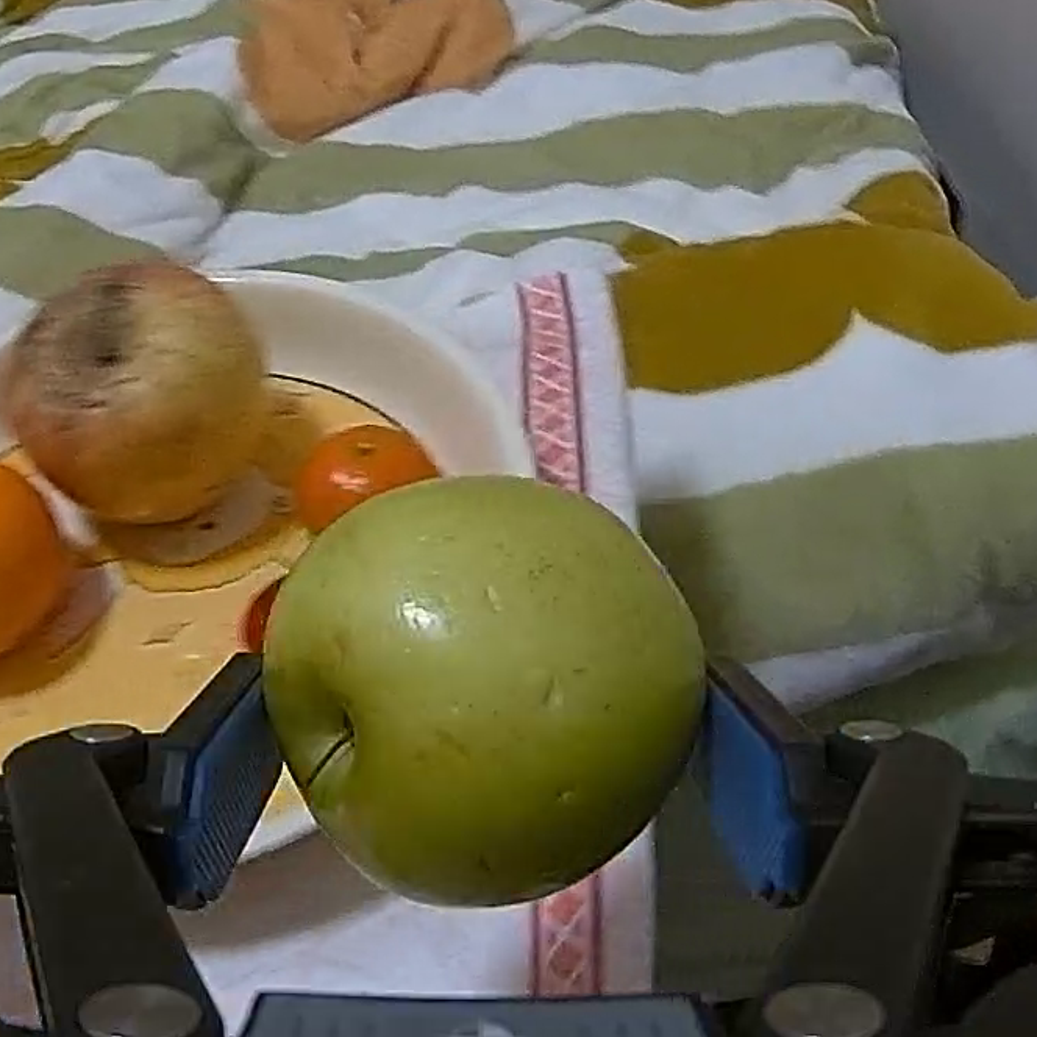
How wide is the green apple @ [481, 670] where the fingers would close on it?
Around 5 cm, I'd say.
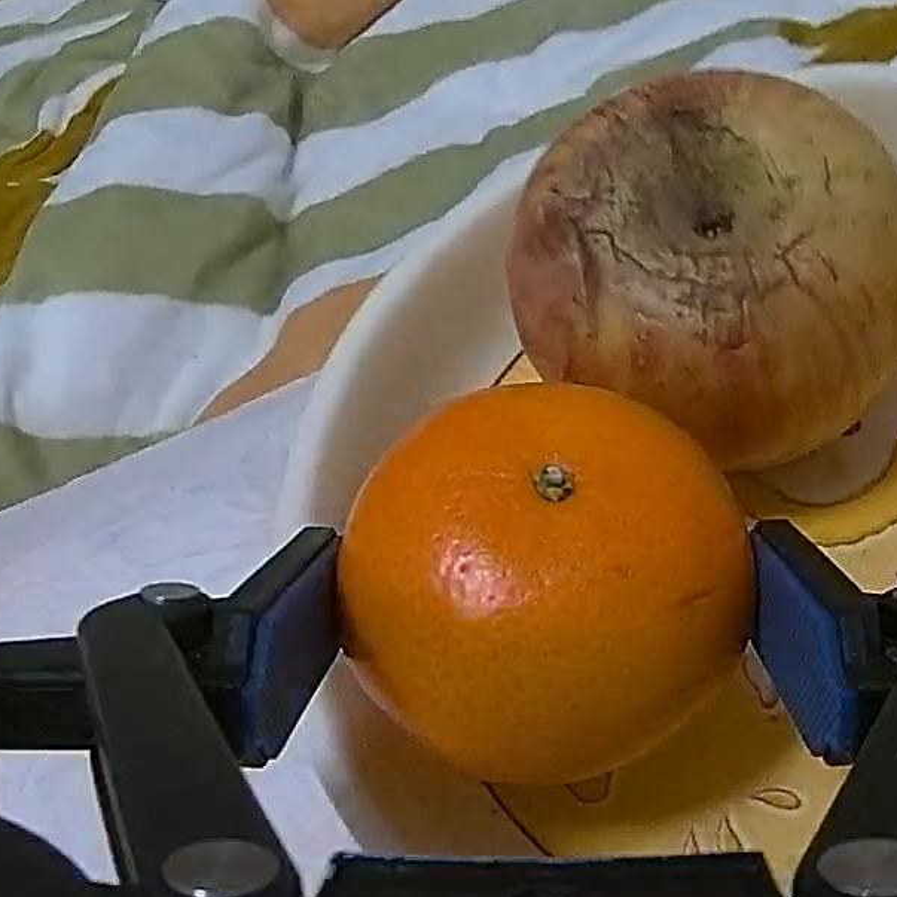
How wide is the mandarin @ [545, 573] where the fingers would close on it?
Around 5 cm, I'd say.
